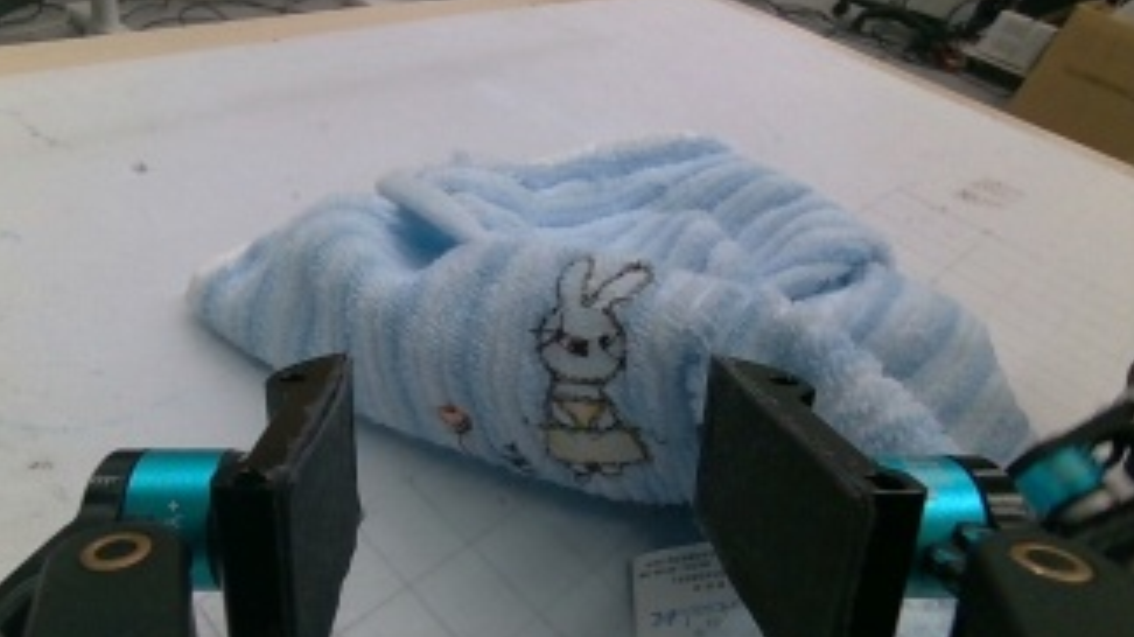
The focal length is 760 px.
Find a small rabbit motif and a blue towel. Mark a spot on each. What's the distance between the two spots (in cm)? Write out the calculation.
Small rabbit motif: at (593, 439), depth ~ 17.7 cm
Blue towel: at (530, 292), depth ~ 17.4 cm
Difference in the image plane ~ 3.7 cm
Depth difference = 17.7 - 17.4 = 0.3 cm
Total distance = sqrt(difference in the image plane**2 + depth difference**2) = sqrt(3.7**2 + 0.3**2) = 3.7 cm
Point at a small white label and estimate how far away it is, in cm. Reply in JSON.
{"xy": [684, 593], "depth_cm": 18.0}
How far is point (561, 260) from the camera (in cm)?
17.5
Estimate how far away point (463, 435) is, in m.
0.19
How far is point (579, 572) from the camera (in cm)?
18.6
